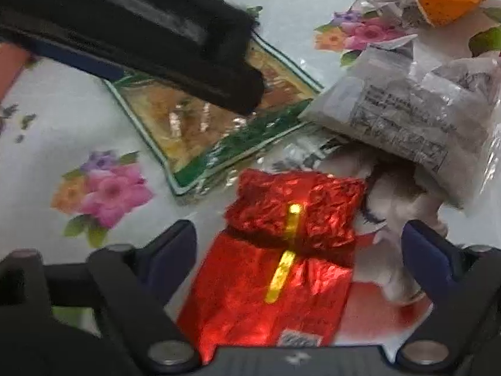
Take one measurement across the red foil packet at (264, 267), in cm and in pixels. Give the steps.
Physical size ~ 5.6 cm
Opposite edges: (205, 257), (350, 282)
Apparent size = sqrt((350 - 205)**2 + (282 - 257)**2) = 147 px
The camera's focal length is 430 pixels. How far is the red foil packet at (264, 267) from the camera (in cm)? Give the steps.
Distance from the camera = focal length * physical size / apparent size = 430 * 5.6 / 147 = 16.4 cm
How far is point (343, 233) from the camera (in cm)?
16.1
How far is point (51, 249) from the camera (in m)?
0.179
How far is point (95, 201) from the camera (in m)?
0.198
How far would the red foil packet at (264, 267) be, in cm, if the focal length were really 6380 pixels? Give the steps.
Distance from the camera = focal length * physical size / apparent size = 6380 * 5.6 / 147 = 243.0 cm
